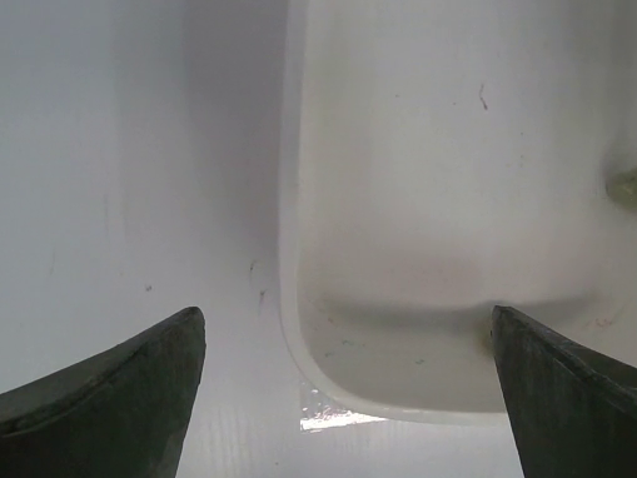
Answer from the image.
what depth is the spot at (86, 182) at
Reply in plain English.
The spot at (86, 182) is at a depth of 28.3 centimeters.

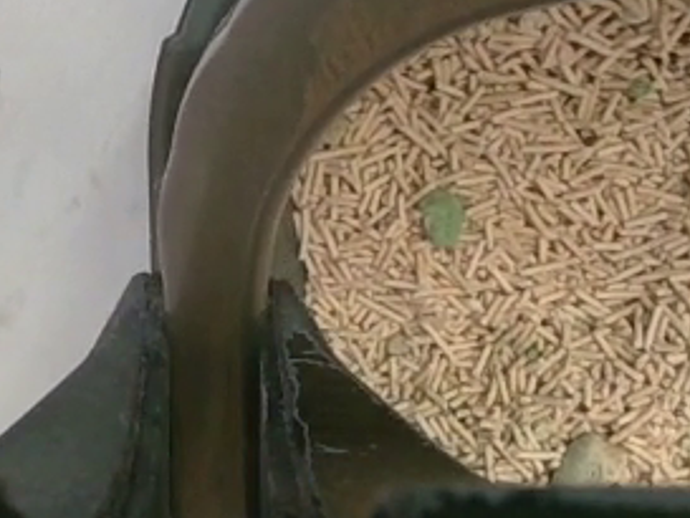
what depth is the spot at (61, 435) at
Reply in plain English.
The spot at (61, 435) is at a depth of 8.7 centimeters.

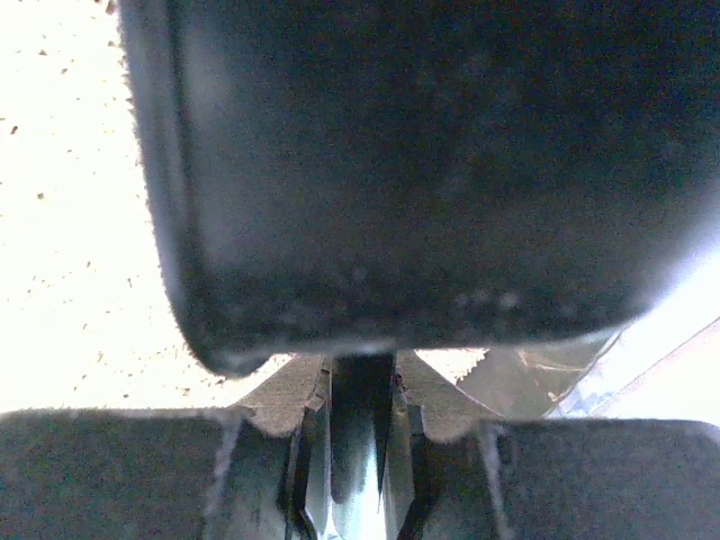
what depth is the spot at (135, 399) at
Reply in plain English.
The spot at (135, 399) is at a depth of 17.7 centimeters.

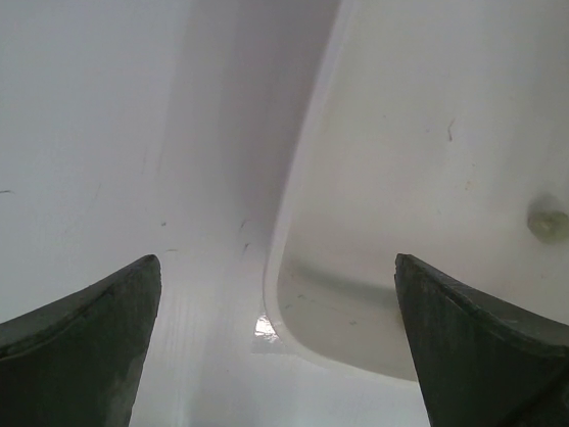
what depth is the spot at (101, 158) at
Reply in plain English.
The spot at (101, 158) is at a depth of 28.6 centimeters.

